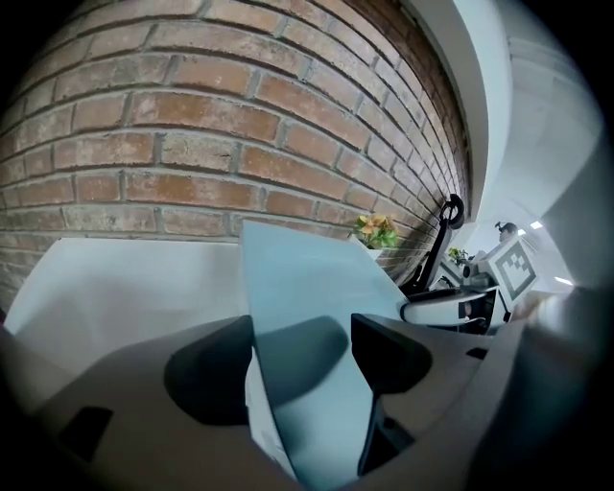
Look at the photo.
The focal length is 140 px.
<question>Please report the distance between the lens and the folder @ 308,287. [metres] Round it.</question>
<answer>0.11 m</answer>
<question>Please report the distance between the lens and the plant @ 375,230. [metres] Round it.</question>
<answer>0.31 m</answer>
<question>Please report the distance between the lens and the spot at 251,150. [metres] Round it.</question>
<answer>0.19 m</answer>
<question>Please report the distance between the lens and the spot at 306,359. [metres] Round it.</question>
<answer>0.07 m</answer>
<question>Please report the distance between the lens and the spot at 313,333. [metres] Round it.</question>
<answer>0.09 m</answer>
